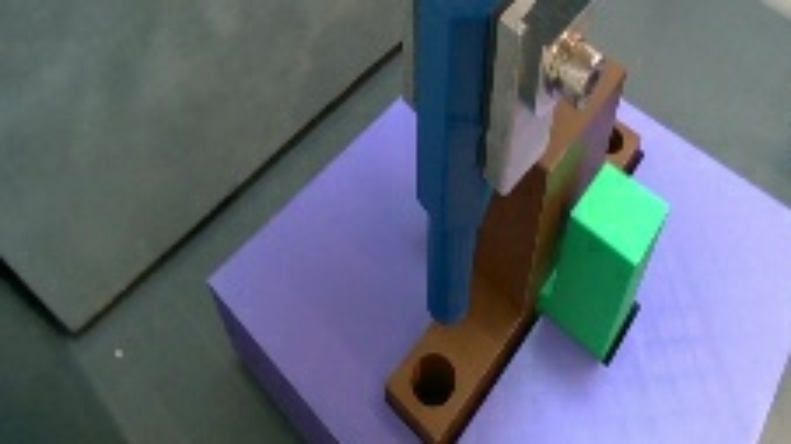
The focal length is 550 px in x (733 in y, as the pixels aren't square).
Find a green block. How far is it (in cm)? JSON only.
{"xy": [607, 242], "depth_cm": 21.4}
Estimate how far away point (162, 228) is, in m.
0.335
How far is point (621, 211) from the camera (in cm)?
22.1
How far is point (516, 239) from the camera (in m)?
0.226
